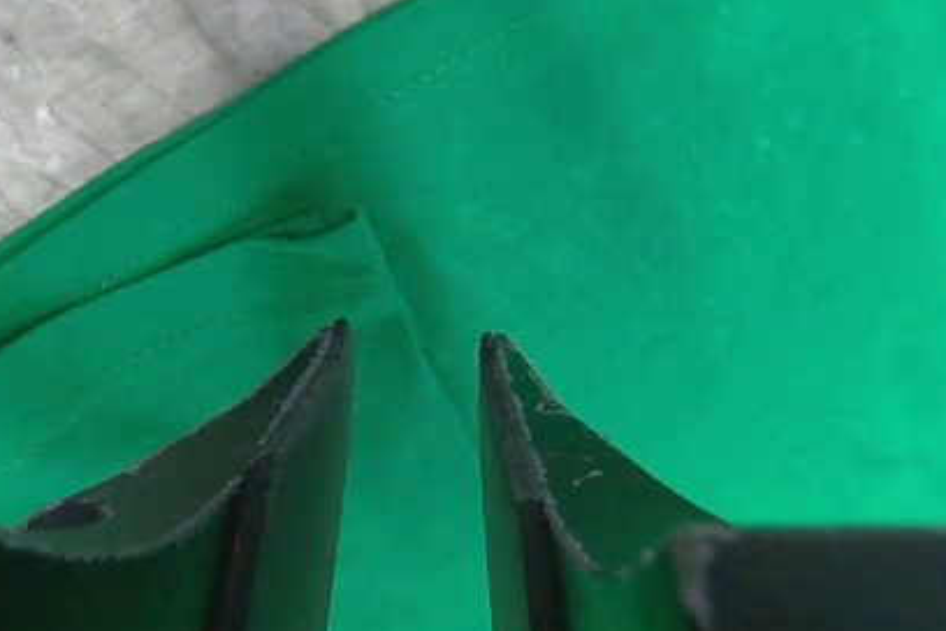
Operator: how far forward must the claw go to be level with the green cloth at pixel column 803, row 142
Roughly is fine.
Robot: 7 centimeters.
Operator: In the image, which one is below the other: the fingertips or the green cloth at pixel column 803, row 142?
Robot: The fingertips.
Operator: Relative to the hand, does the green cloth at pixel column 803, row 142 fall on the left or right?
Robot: Right.
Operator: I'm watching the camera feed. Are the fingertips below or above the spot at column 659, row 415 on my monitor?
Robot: Above.
